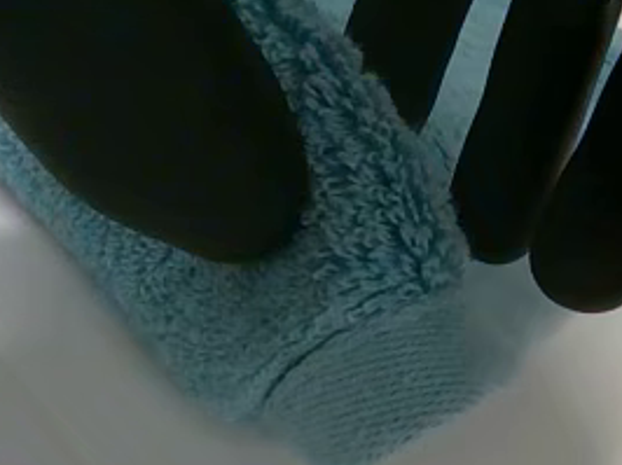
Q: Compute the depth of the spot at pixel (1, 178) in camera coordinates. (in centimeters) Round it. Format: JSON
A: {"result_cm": 14}
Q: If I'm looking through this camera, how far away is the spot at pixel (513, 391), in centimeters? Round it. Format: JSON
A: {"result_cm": 17}
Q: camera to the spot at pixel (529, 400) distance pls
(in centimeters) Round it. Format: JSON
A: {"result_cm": 17}
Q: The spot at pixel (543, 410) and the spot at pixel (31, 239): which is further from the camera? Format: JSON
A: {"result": "spot at pixel (543, 410)"}
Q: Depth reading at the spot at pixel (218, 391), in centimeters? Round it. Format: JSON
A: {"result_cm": 13}
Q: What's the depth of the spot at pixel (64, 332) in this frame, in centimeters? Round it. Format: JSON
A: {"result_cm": 13}
